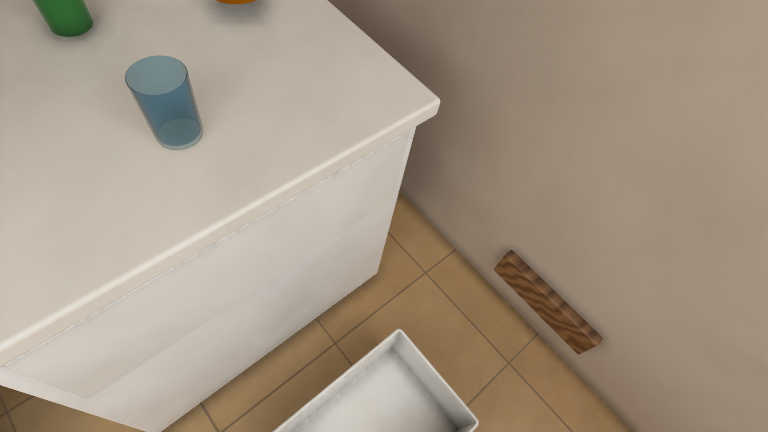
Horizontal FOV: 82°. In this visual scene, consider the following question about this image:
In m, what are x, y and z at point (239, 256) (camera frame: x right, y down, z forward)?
(-0.232, 0.065, 0.709)

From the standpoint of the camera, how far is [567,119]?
2.873 feet

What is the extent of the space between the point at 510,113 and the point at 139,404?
980 mm

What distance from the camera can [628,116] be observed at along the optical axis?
0.777 meters

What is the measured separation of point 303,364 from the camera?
1215 millimetres

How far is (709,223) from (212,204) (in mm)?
812

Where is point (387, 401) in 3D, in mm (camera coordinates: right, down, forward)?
(9, 477, 1137)

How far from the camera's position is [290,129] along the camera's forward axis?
0.684 metres

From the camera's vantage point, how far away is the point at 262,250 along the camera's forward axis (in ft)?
2.449

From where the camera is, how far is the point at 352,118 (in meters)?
0.712

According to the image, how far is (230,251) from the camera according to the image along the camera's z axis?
679mm

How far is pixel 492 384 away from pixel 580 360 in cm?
25.9

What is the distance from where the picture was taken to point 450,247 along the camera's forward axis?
1.465 metres

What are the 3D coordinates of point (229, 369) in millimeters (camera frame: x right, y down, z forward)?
(-381, 379, 1091)

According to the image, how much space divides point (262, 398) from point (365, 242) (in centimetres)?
49.9

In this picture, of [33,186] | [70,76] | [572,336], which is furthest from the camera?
[572,336]

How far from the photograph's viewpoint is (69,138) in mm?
626

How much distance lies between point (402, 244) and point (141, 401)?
83.5 cm

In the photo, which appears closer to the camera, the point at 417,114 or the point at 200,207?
the point at 200,207

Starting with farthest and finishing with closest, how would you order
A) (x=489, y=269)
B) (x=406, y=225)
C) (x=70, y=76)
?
(x=406, y=225) → (x=489, y=269) → (x=70, y=76)

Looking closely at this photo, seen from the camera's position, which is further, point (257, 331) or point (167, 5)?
point (257, 331)

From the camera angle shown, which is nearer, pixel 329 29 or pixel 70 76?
pixel 70 76

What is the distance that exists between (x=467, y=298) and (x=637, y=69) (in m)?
0.835
